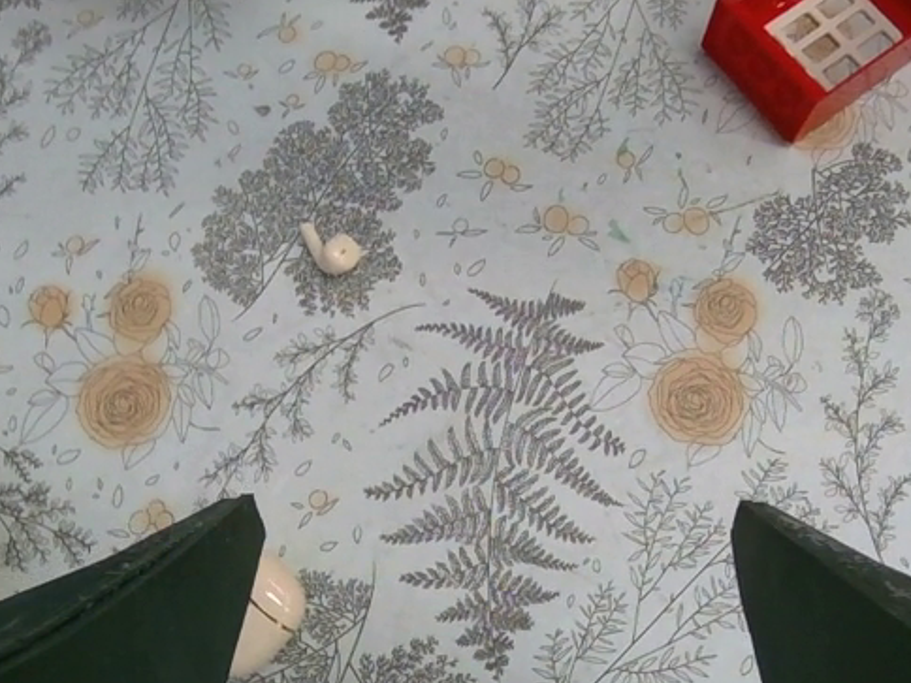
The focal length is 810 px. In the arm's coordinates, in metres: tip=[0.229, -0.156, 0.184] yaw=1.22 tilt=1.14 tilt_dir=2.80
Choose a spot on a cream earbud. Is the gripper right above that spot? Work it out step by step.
Cream earbud: at (337, 254)
Going straight down, the gripper lands at: (507, 586)
Gap right in the picture ≈ -0.070 m
Gap up in the picture ≈ 0.134 m
Picture right, in the arm's axes = (cos(yaw), sin(yaw)) = (cos(1.22), sin(1.22)) = (0.344, 0.939)
Picture up, in the arm's axes = (-sin(yaw), cos(yaw)) = (-0.939, 0.344)
Move = gap right · picture right + gap up · picture up = -0.070 · (0.344, 0.939) + 0.134 · (-0.939, 0.344) = (-0.150, -0.020) m
New position = tip + move = (0.229, -0.156) + (-0.150, -0.020) = (0.079, -0.176) m
Length of the move = √((-0.150)² + (-0.020)²) = 0.151 m
Lined up (within 0.02 m)? 0.151 ≥ 0.02, so no
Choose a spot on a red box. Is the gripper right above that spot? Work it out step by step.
Red box: at (808, 81)
Going straight down, the gripper lands at: (507, 586)
Gap right in the picture ≈ 0.124 m
Gap up in the picture ≈ 0.201 m
Picture right, in the arm's axes = (cos(yaw), sin(yaw)) = (cos(1.22), sin(1.22)) = (0.344, 0.939)
Picture up, in the arm's axes = (-sin(yaw), cos(yaw)) = (-0.939, 0.344)
Move = gap right · picture right + gap up · picture up = 0.124 · (0.344, 0.939) + 0.201 · (-0.939, 0.344) = (-0.146, 0.186) m
New position = tip + move = (0.229, -0.156) + (-0.146, 0.186) = (0.083, 0.030) m
Length of the move = √((-0.146)² + 0.186²) = 0.236 m
Lined up (within 0.02 m)? 0.236 ≥ 0.02, so no
